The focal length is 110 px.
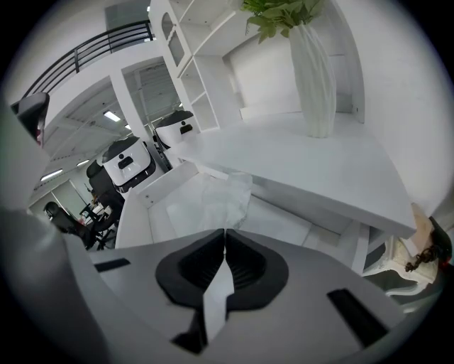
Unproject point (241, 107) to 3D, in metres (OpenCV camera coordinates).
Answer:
(0.124, -0.556, 0.742)

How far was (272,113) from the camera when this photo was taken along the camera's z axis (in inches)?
22.62

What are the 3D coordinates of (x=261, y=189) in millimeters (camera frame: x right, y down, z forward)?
(75, 23, 222)

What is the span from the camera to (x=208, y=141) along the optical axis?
1.340 feet

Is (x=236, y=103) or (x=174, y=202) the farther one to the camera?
(x=236, y=103)

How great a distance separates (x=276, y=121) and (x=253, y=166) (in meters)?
0.334

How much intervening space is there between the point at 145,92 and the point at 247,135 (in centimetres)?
442.6

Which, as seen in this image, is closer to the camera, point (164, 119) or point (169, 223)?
point (169, 223)

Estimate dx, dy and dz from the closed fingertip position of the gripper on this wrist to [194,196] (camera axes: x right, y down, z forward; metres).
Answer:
(-0.100, 0.005, 0.245)

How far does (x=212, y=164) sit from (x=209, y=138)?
0.986 feet

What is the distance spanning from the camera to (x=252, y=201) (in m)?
0.244

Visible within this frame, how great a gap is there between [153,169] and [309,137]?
4.509ft

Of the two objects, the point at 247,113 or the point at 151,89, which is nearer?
the point at 247,113

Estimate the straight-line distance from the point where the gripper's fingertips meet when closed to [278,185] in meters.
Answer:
0.079

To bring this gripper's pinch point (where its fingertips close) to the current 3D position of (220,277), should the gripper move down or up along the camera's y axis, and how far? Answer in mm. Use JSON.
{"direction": "down", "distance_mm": 107}

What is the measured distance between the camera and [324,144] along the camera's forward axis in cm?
13.7

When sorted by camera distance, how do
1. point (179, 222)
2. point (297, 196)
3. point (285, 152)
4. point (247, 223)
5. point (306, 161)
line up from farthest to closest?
point (179, 222)
point (247, 223)
point (285, 152)
point (306, 161)
point (297, 196)

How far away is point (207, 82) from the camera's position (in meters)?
0.517

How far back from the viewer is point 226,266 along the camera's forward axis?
0.150 m

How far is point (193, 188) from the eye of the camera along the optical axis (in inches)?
15.43

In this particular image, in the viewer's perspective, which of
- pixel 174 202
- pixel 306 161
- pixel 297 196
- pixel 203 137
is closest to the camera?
pixel 297 196

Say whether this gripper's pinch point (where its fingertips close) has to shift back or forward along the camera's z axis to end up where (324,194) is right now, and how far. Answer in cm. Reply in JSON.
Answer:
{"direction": "back", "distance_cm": 3.1}

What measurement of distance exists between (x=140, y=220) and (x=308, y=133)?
487 mm

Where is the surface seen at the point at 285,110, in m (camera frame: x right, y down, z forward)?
(0.341, -0.393, 0.509)

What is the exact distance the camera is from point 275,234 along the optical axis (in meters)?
0.166

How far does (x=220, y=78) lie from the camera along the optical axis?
1.831 ft

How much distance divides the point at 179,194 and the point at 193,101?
70.5 cm
